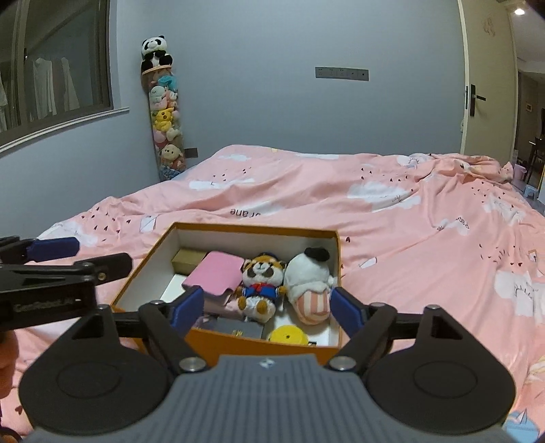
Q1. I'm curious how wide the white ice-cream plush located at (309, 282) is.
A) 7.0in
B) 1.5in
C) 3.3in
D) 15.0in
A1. C

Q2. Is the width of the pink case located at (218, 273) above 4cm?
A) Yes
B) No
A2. A

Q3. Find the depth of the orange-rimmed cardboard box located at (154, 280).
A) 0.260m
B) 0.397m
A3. B

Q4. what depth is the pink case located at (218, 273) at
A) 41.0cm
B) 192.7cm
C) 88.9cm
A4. A

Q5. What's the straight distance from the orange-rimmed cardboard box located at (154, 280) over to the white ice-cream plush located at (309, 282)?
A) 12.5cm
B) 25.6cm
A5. B

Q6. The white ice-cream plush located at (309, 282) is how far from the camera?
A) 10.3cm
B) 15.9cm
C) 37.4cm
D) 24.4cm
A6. C

